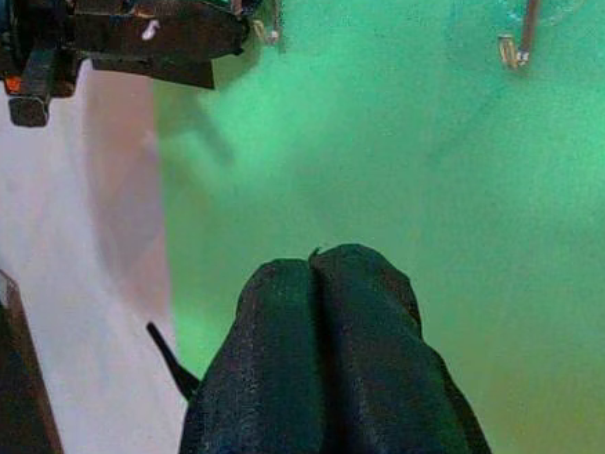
point [544, 160] depth (from camera) ... 7.1 inches
d(point [536, 322], point [138, 120]) ... 9.7 inches
point [71, 425] distance to camera ... 27.8 inches
point [536, 322] camera depth ... 8.0 inches
